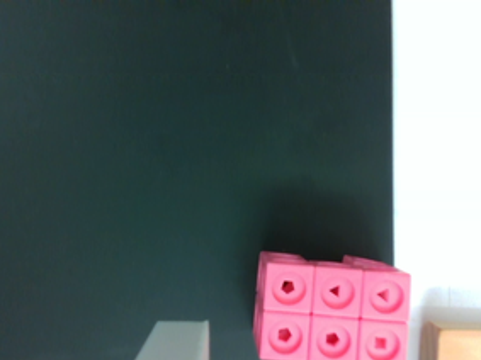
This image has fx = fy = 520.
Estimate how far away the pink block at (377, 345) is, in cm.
20.6
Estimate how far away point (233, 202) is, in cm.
24.3
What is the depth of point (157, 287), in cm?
24.3
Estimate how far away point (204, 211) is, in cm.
24.3
